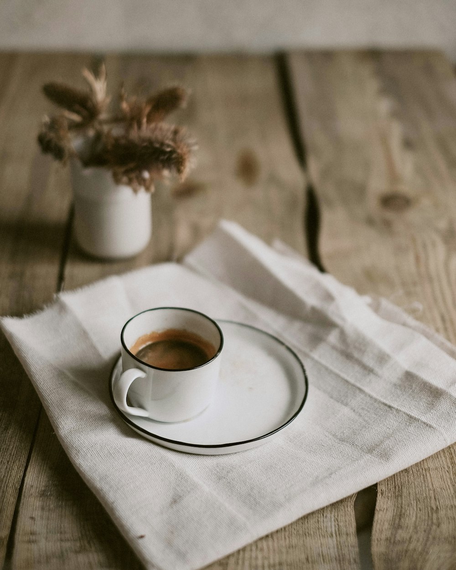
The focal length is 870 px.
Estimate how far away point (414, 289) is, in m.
0.768
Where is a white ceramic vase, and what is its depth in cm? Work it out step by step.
Location: (109, 214)
Opposite edges: (71, 161), (136, 253)
Span in the image = √((136 − 71)² + (253 − 161)²) = 113 px
Physical span ≈ 9.9 cm
Distance from the camera = focal length × physical span ÷ span in the image = 870 × 9.9 ÷ 113 = 76.2 cm
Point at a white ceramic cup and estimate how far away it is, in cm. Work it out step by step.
Location: (168, 382)
Opposite edges: (152, 418), (186, 309)
Span in the image = √((186 − 152)² + (418 − 309)²) = 114 px
Physical span ≈ 7.9 cm
Distance from the camera = focal length × physical span ÷ span in the image = 870 × 7.9 ÷ 114 = 60.3 cm
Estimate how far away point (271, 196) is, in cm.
89.8
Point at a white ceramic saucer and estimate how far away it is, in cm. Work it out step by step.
Location: (237, 397)
Opposite edges: (154, 442), (301, 363)
Span in the image = √((301 − 154)² + (442 − 363)²) = 167 px
Physical span ≈ 12.1 cm
Distance from the camera = focal length × physical span ÷ span in the image = 870 × 12.1 ÷ 167 = 63.0 cm
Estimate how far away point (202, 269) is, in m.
0.765
